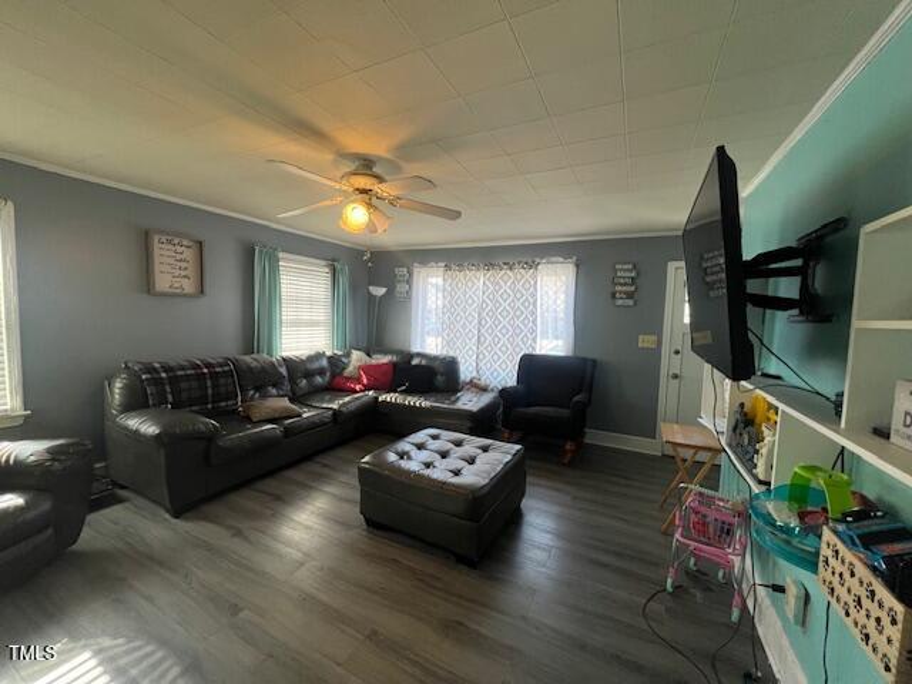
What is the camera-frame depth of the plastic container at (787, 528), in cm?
114.4
